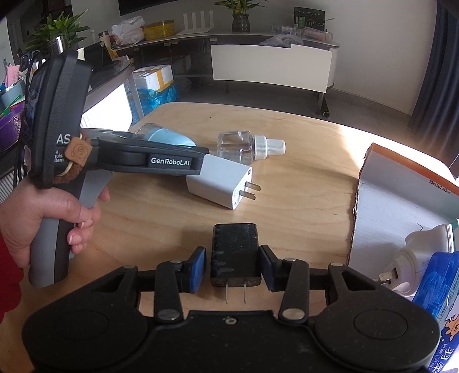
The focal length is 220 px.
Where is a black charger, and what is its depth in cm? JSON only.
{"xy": [235, 263], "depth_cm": 12.5}
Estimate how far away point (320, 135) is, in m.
0.278
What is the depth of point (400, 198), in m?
0.192
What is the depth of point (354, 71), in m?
1.042
